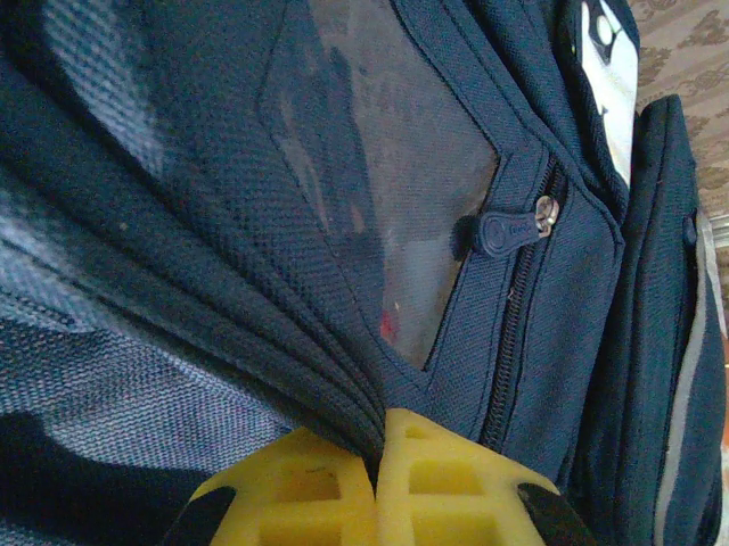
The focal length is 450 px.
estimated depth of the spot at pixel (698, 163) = 64 cm
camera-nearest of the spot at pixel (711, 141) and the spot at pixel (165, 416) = the spot at pixel (165, 416)
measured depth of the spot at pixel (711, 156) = 63 cm
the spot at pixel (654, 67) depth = 50 cm
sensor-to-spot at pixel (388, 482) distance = 6 cm
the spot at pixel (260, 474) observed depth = 7 cm
